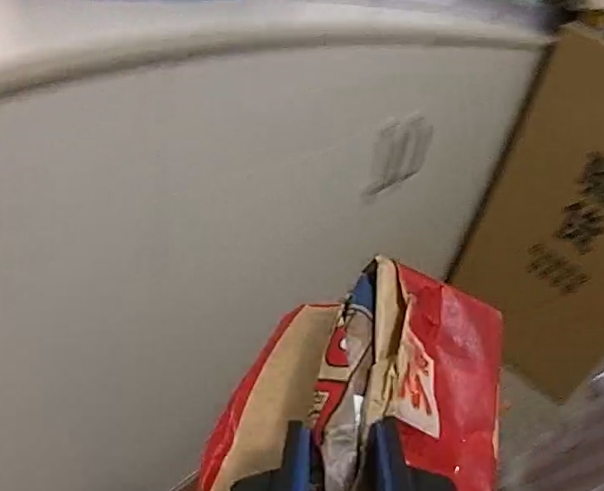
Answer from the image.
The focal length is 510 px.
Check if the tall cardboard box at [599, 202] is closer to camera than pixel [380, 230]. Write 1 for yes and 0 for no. 0
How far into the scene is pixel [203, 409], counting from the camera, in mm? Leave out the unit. 698
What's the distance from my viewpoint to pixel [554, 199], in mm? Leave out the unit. 1033
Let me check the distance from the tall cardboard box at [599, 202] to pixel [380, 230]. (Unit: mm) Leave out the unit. 531
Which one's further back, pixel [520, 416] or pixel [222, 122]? pixel [520, 416]
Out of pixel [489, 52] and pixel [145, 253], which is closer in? pixel [145, 253]
